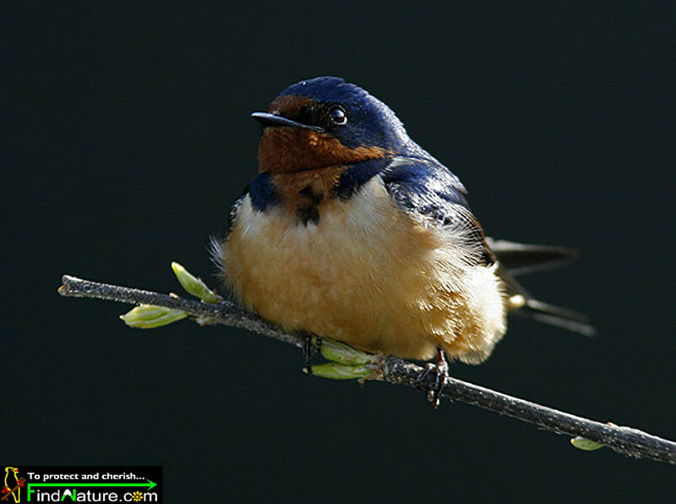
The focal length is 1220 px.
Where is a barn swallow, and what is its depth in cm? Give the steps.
Pixel: (372, 237)
Edges: (258, 158), (587, 333)
Size in pixels = √((587 − 258)² + (333 − 158)²) = 373 px
Actual size ≈ 8.3 cm
Distance = focal length × actual size / size in pixels = 1220 × 8.3 / 373 = 27.1 cm
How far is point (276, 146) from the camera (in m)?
0.271
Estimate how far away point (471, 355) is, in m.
0.298
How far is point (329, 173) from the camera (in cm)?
27.0
